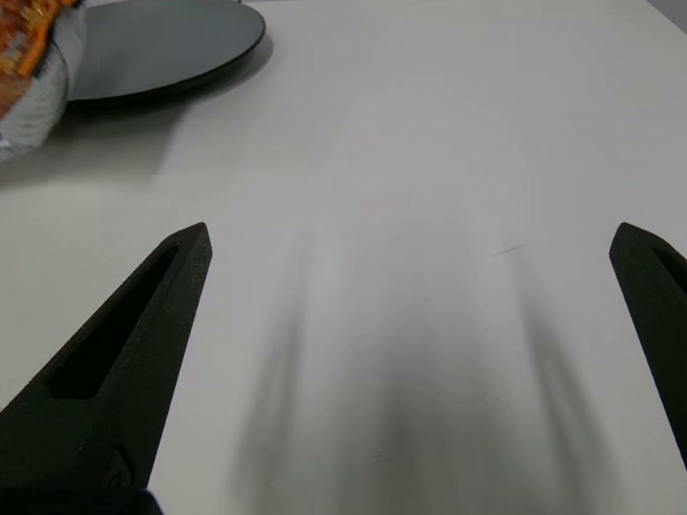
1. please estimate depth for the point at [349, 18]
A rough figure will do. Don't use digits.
Fifty centimetres.
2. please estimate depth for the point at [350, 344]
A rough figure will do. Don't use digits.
Twenty-three centimetres.
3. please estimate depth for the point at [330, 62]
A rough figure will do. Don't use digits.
Forty-three centimetres.
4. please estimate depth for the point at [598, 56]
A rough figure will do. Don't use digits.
Forty-one centimetres.
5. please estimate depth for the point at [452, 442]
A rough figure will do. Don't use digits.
Nineteen centimetres.
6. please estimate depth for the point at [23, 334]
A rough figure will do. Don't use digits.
Twenty-four centimetres.
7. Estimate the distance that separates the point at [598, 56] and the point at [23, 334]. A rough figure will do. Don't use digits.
Forty-four centimetres.
